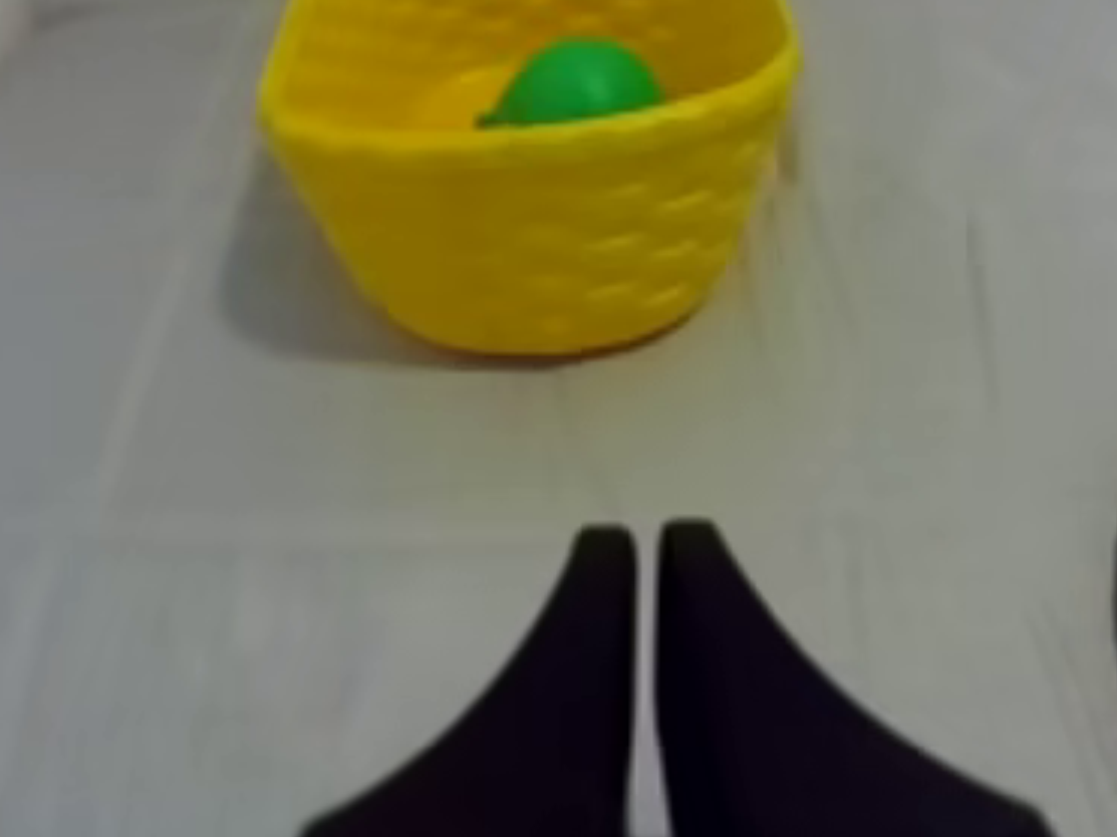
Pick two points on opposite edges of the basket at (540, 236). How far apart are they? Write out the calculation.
True size: about 18.2 cm
Edge pixels: (260, 106), (784, 106)
Apparent size = 784 - 260 = 524 px
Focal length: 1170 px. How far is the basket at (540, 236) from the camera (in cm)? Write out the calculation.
Depth = focal length * true size / apparent size = 1170 * 18.2 / 524 = 40.6 cm
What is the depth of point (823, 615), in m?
0.376
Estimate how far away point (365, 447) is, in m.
0.441
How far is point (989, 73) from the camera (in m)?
0.585
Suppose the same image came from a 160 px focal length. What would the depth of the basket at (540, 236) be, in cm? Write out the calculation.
Depth = focal length * true size / apparent size = 160 * 18.2 / 524 = 5.6 cm
